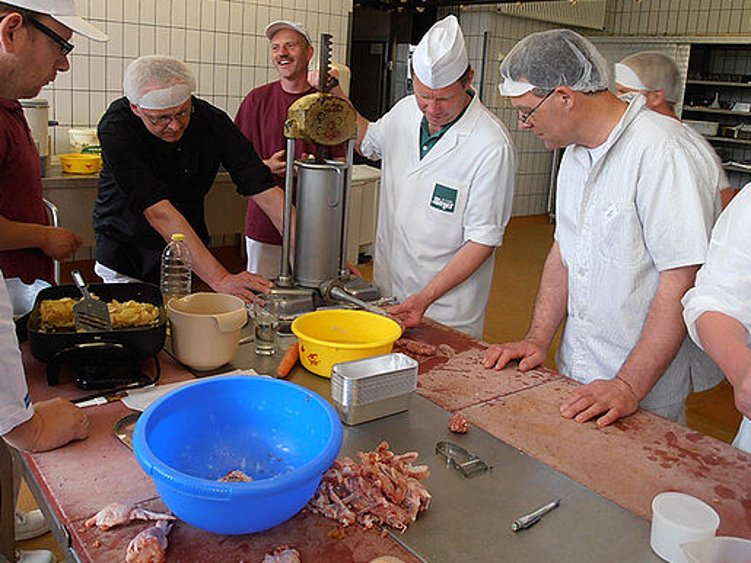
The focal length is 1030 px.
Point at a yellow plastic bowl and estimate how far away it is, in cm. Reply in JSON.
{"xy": [341, 337], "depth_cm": 256.7}
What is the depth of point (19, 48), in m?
2.115
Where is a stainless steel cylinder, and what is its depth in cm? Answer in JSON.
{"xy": [320, 222], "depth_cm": 286.7}
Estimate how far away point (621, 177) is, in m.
2.541
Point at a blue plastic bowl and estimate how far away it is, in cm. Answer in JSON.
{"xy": [236, 442], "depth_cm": 204.4}
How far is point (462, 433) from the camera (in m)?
2.184
